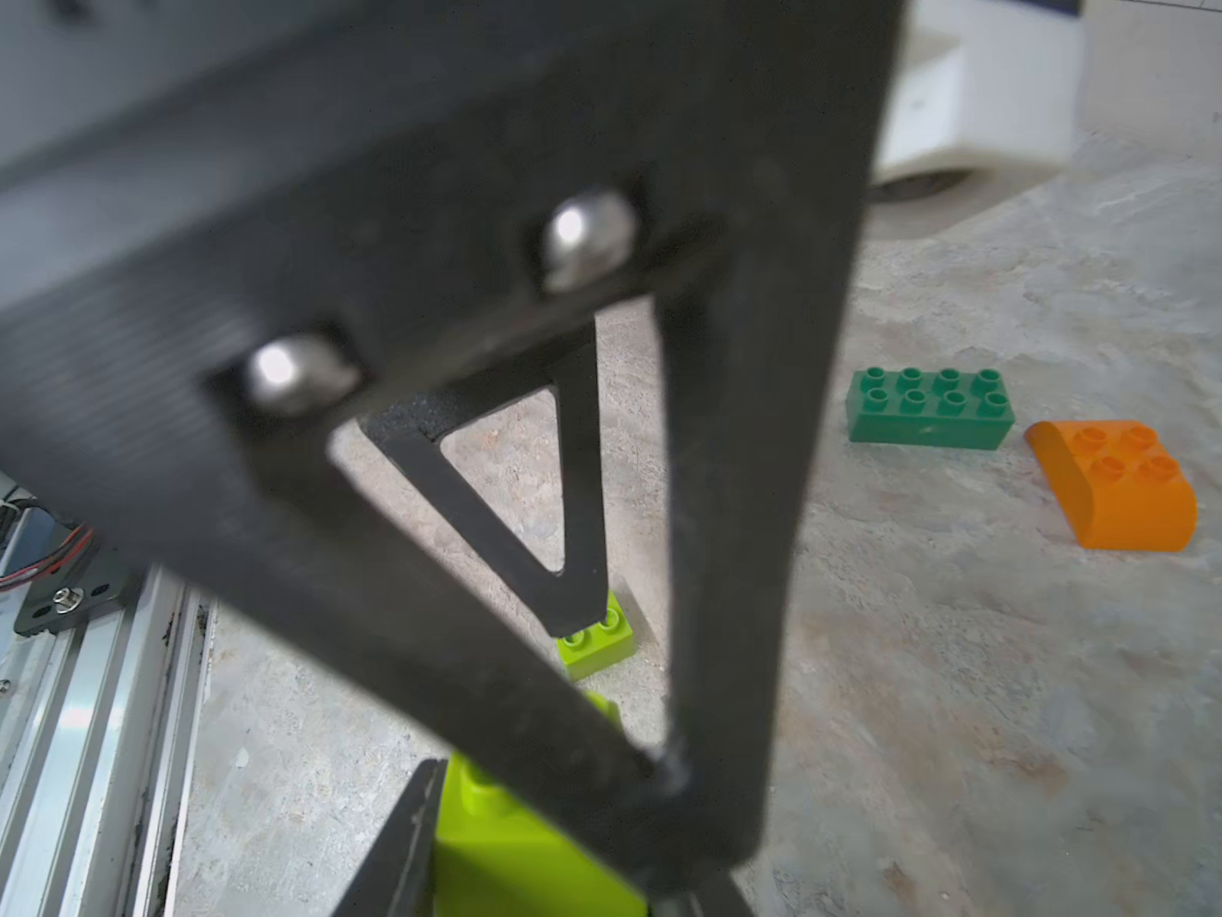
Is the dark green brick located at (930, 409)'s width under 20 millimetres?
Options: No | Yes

No

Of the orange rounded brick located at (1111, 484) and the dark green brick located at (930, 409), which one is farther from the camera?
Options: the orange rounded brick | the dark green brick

the dark green brick

